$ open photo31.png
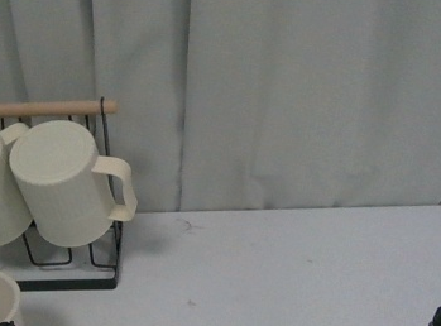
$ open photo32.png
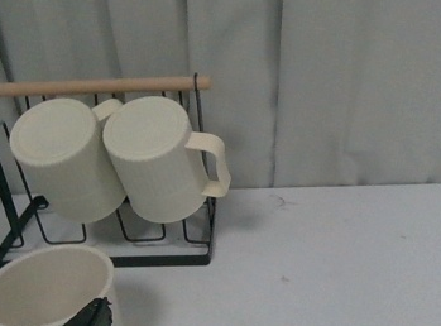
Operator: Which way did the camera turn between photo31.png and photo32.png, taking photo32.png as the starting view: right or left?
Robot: right
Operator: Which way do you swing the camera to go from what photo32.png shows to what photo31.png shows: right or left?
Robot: right
